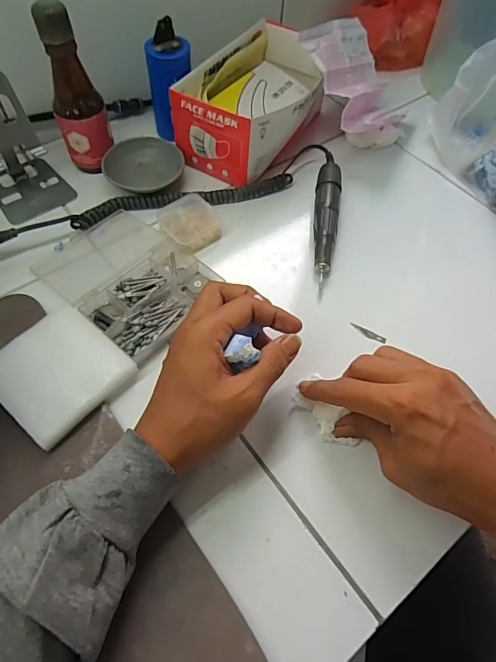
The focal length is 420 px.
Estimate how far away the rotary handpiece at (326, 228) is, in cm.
45.5
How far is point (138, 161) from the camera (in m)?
0.460
